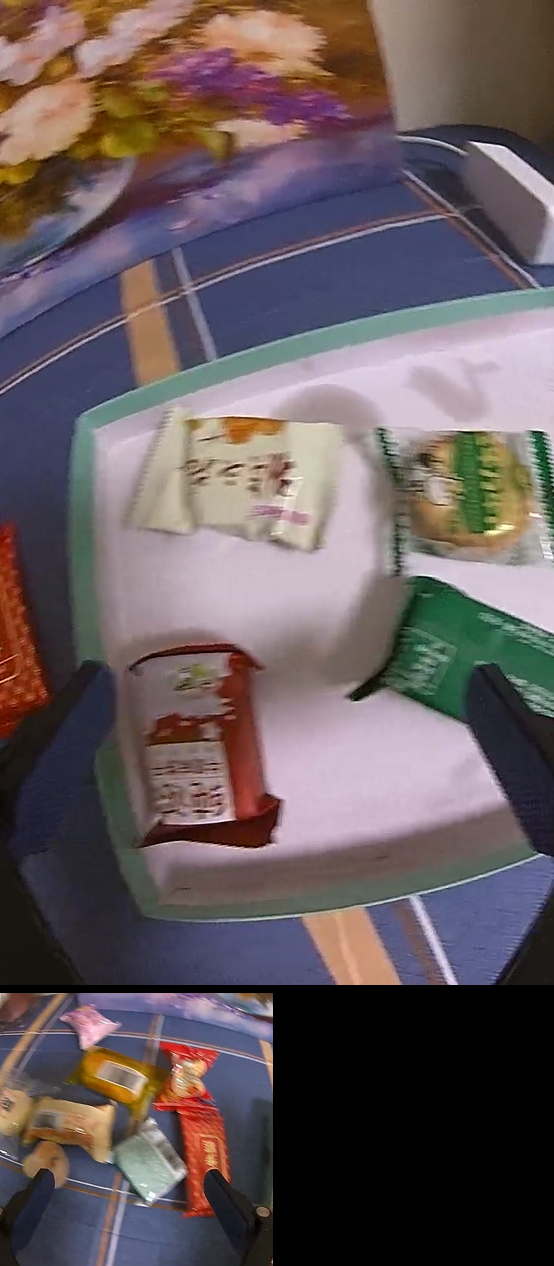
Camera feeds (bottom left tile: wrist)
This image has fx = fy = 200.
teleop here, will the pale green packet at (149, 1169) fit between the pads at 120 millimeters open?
yep
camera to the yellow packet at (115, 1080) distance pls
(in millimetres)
206
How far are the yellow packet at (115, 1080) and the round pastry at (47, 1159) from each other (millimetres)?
108
